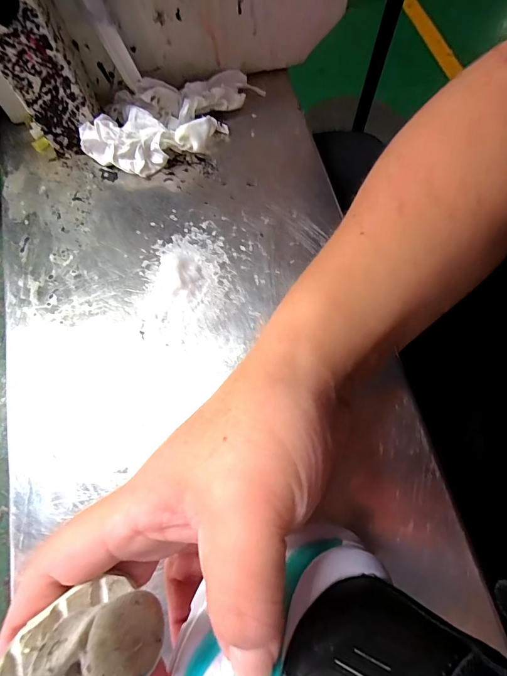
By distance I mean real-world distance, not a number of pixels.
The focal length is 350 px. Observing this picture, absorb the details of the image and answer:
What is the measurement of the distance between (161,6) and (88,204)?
0.452ft

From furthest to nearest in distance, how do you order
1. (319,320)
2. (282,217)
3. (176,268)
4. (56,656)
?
(282,217), (176,268), (319,320), (56,656)

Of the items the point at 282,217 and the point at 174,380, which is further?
the point at 282,217

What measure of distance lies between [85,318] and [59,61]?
15.6cm

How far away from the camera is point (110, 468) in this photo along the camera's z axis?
0.653 feet

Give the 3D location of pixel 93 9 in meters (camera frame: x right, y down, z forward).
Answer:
(-0.097, -0.199, 0.214)

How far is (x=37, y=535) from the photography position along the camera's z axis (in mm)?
189

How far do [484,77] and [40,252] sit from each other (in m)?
0.27

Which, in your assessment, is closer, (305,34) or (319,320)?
(319,320)

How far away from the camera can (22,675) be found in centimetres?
10.0

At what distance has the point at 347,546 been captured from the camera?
0.442 ft

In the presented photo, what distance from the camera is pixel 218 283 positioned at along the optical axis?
0.23m

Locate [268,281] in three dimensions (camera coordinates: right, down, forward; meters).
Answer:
(0.010, -0.037, 0.231)

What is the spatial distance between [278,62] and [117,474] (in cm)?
32.7

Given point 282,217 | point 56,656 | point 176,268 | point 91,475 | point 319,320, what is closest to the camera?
point 56,656

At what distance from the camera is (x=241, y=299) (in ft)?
0.75

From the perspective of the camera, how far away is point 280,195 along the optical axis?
252 mm

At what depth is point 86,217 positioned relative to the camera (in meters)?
0.25

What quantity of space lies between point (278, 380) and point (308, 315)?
3.3 cm

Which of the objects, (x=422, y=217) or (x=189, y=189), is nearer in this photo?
(x=422, y=217)

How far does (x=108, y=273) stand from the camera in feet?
0.78

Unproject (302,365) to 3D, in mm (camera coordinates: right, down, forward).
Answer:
(17, 9, 123)

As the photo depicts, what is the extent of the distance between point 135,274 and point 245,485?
0.596 ft
